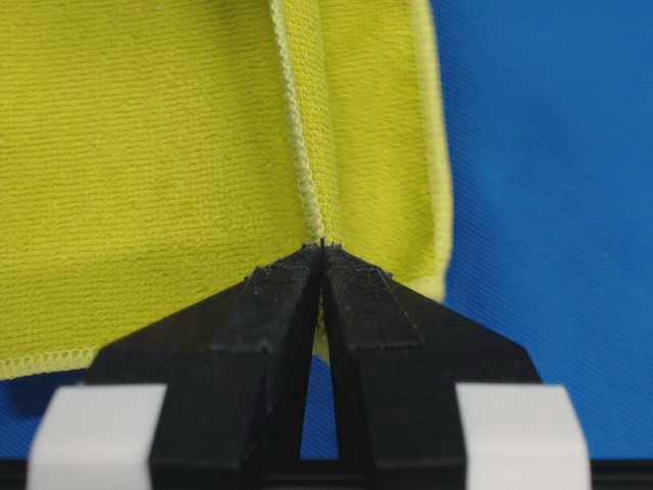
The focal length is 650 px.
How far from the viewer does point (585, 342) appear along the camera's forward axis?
0.171 metres

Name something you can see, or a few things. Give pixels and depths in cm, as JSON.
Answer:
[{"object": "towel", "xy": [153, 153], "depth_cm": 18.2}]

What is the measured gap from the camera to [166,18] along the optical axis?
185mm

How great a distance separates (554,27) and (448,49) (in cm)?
3.1

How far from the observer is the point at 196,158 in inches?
7.13

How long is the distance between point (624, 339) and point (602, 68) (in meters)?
0.076

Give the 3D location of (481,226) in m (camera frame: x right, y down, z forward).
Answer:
(0.045, -0.004, 0.177)

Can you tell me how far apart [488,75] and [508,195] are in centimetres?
3.5

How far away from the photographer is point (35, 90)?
0.606ft

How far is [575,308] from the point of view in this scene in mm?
173

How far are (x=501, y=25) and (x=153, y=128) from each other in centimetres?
10.4

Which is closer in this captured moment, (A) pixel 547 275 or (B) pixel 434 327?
(B) pixel 434 327

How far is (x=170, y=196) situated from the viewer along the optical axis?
0.589 feet

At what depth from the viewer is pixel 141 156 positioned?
18.2 centimetres

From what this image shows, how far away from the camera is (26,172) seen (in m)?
0.182

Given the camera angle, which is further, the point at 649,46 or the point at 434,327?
the point at 649,46

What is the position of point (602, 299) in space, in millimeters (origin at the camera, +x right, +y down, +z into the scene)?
(77, 16, 173)
